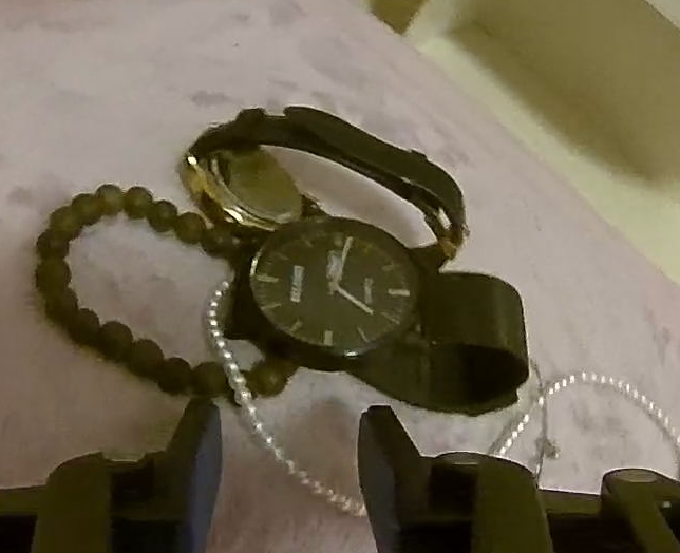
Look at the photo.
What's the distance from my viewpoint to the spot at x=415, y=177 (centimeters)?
Roughly 20.5 cm.
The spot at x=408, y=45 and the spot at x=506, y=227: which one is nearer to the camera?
The spot at x=506, y=227 is the nearer one.
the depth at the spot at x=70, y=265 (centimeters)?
Approximately 18.1 cm.
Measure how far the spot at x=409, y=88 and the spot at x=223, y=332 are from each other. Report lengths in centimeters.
Approximately 14.9 cm.
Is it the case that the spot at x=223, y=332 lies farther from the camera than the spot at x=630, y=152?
No
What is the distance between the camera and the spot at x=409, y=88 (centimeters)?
The camera is 29.4 cm from the spot at x=409, y=88.
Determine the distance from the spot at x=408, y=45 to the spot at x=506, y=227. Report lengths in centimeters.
I get 9.4 cm.
